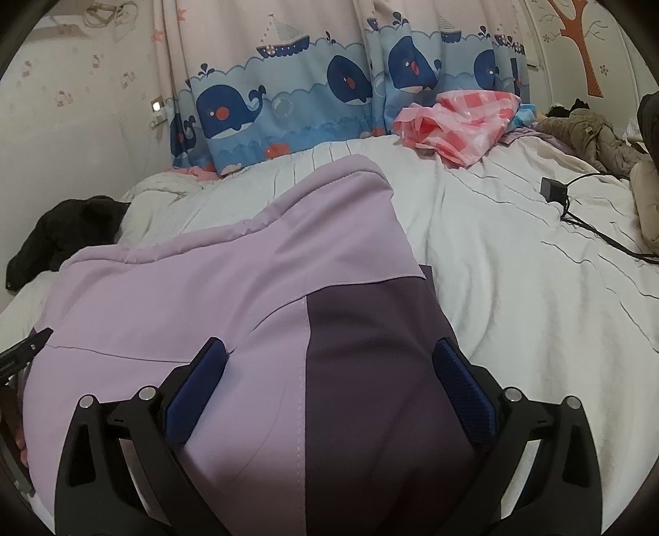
Let me check the distance from the spot at pixel (246, 78) to the pink checked plastic bag near (461, 124). Measure in inches.
31.7 inches
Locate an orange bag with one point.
This photo doesn't show any orange bag.
What depth would a depth sensor at the camera report for the spot at pixel (311, 135) in inches?
34.4 inches
